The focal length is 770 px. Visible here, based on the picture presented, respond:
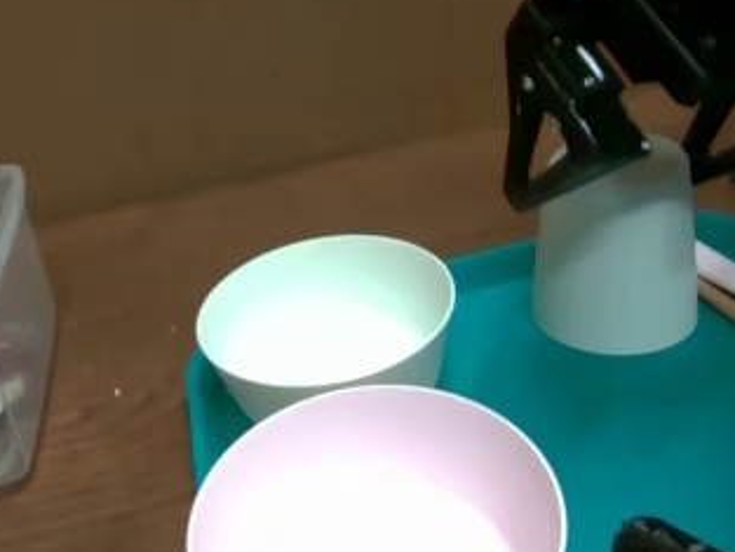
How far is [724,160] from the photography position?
35.5 cm

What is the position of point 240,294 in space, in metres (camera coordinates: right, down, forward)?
(-0.064, 0.009, 0.378)

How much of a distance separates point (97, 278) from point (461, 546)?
0.330 m

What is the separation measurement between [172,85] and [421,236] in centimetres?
22.9

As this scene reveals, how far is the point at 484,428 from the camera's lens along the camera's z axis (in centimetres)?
27.5

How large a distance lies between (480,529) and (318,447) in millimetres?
64

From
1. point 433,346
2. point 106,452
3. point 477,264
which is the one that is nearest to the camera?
point 433,346

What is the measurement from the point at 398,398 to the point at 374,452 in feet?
0.077

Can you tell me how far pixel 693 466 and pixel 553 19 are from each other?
0.579ft

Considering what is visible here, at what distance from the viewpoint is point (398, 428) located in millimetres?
293

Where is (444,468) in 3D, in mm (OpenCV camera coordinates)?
(27, 71, 288)

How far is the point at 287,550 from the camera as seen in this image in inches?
10.87

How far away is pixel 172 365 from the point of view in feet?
1.344

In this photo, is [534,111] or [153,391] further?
[153,391]

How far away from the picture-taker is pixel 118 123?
57.4 cm

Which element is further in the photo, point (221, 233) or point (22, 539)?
point (221, 233)

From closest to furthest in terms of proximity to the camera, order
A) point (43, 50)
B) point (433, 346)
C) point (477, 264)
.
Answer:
point (433, 346) → point (477, 264) → point (43, 50)

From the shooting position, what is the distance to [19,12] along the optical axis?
52.0 centimetres

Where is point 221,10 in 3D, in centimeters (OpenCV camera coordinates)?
(-10.7, -19.5, 55.0)

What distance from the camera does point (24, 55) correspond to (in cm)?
53.5

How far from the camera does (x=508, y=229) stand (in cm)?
49.0

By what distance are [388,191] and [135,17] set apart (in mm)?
225

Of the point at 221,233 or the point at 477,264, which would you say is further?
the point at 221,233
